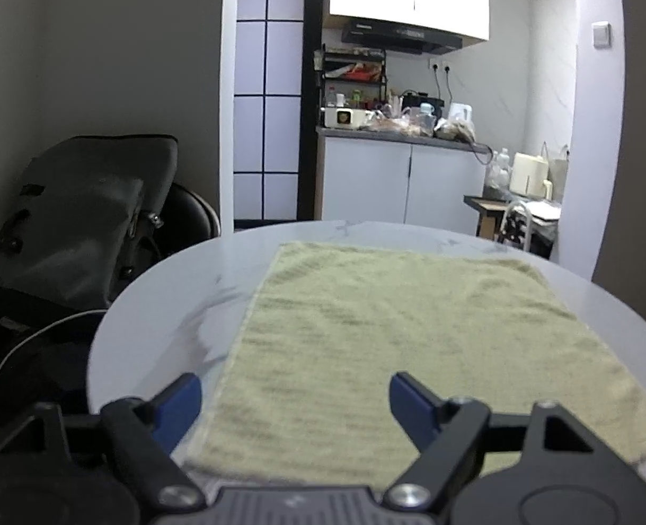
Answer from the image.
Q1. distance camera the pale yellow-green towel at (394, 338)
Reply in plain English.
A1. The distance between the camera and the pale yellow-green towel at (394, 338) comes out to 11.7 inches.

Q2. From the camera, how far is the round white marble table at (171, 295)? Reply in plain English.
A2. From where the picture was taken, the round white marble table at (171, 295) is about 13.4 inches away.

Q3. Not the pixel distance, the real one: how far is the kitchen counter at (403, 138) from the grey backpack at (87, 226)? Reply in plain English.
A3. The estimated distance from the grey backpack at (87, 226) to the kitchen counter at (403, 138) is 70.2 inches.

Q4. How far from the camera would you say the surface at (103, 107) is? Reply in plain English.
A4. Along the camera's viewing axis, the surface at (103, 107) is 30.7 inches out.

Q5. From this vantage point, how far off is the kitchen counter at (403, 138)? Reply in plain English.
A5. Seen from the camera, the kitchen counter at (403, 138) lies at a depth of 80.9 inches.

